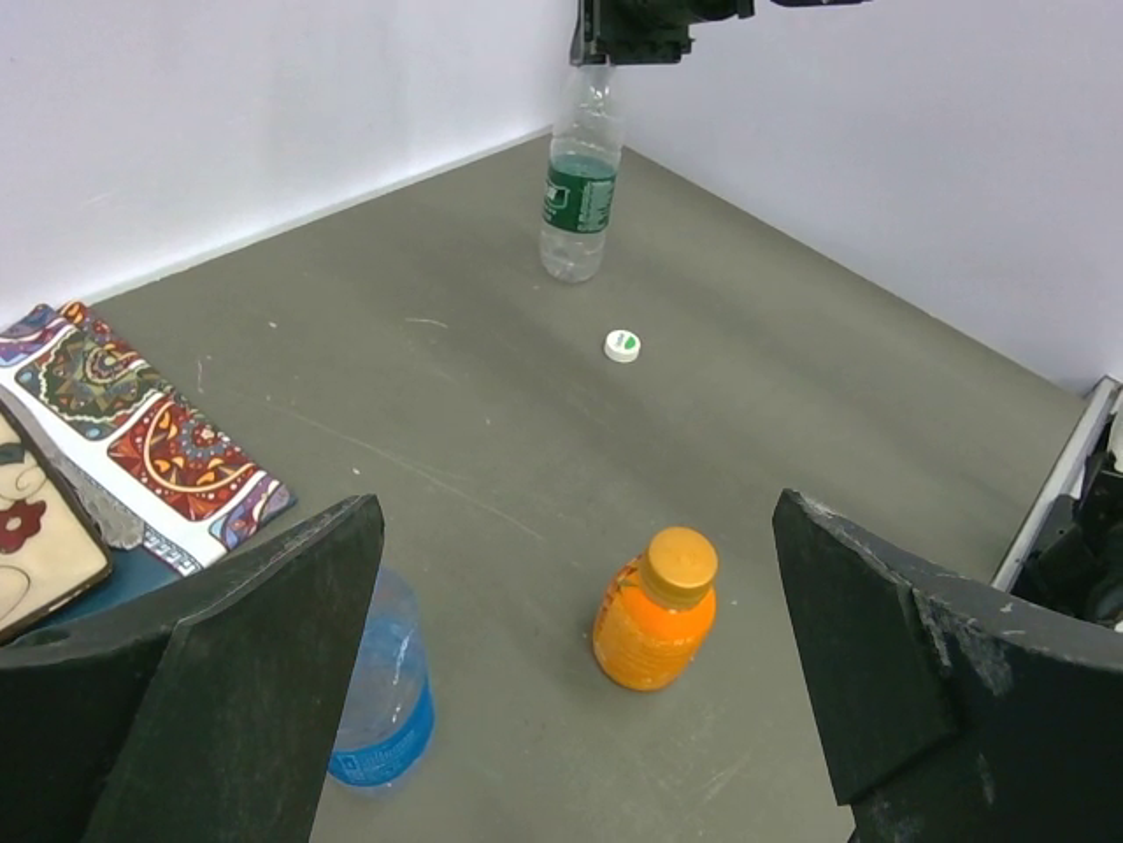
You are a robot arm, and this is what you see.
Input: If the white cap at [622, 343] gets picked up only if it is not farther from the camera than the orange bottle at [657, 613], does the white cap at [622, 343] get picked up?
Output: no
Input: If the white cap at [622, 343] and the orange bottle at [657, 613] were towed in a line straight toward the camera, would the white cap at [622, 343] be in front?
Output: no
